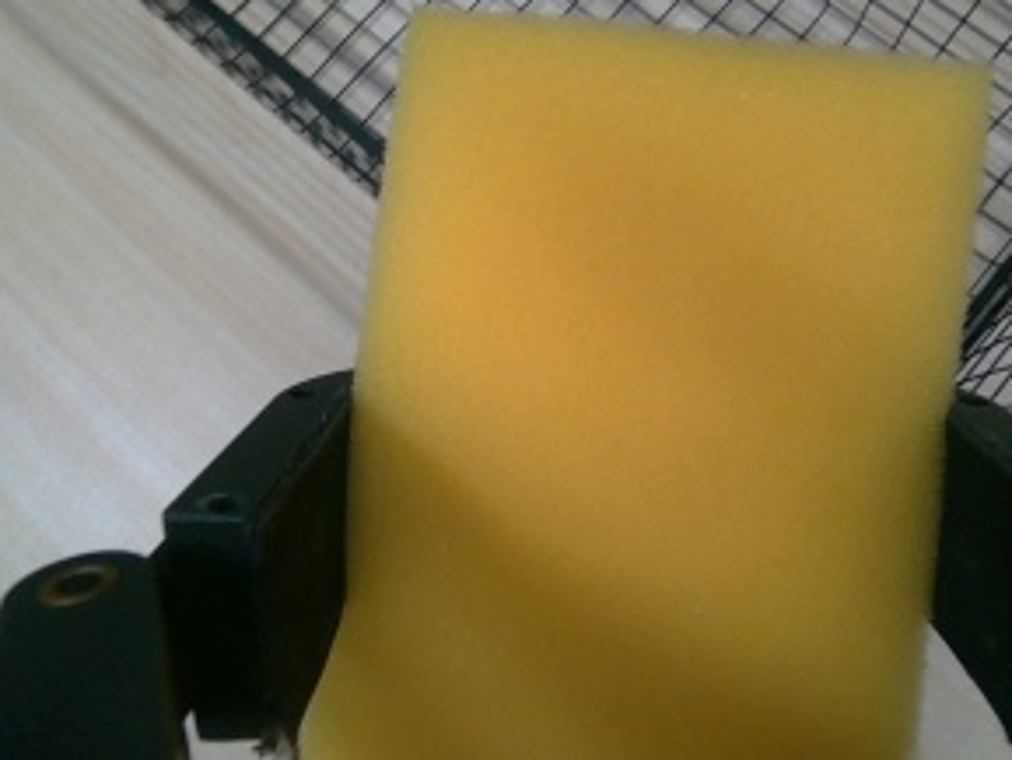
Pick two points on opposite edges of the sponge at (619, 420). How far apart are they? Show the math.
True size ≈ 6.7 cm
Opposite edges: (356, 389), (941, 458)
Apparent size = sqrt((941 - 356)^2 + (458 - 389)^2) = 589 px
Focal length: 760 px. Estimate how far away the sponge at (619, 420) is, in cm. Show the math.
Depth = focal length * true size / apparent size = 760 * 6.7 / 589 = 8.6 cm
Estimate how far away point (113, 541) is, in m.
0.228
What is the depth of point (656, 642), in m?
0.084
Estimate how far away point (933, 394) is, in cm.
8.4
